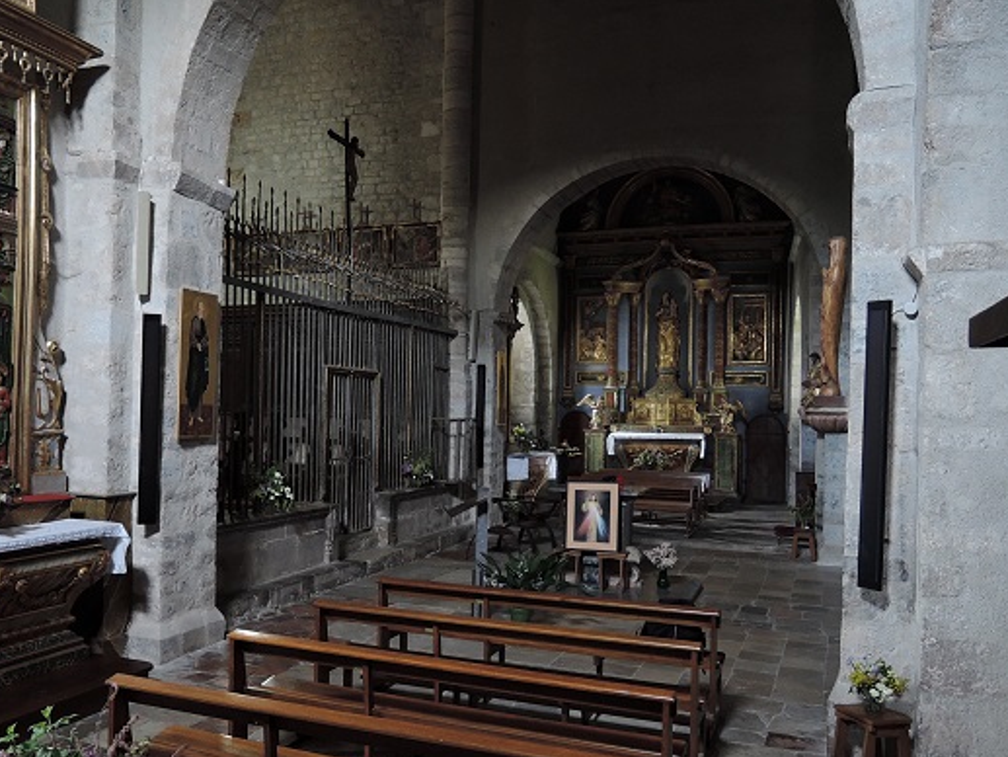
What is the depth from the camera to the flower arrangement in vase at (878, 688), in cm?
443.4
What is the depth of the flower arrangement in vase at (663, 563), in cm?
734.2
